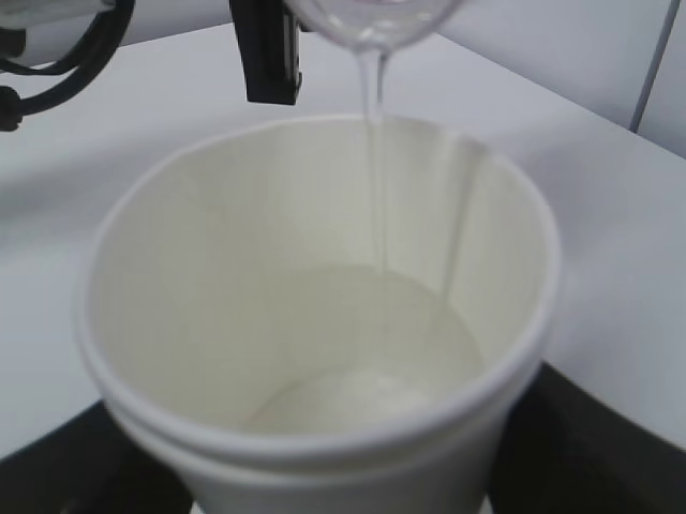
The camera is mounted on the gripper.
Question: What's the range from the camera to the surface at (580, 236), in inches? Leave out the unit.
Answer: 12.2

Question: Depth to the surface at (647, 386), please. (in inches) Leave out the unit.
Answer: 9.1

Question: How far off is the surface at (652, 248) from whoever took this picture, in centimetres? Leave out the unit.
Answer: 29.8

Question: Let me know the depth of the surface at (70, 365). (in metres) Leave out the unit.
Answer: 0.268

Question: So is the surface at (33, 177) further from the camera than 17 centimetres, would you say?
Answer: yes

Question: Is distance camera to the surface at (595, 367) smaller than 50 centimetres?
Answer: yes

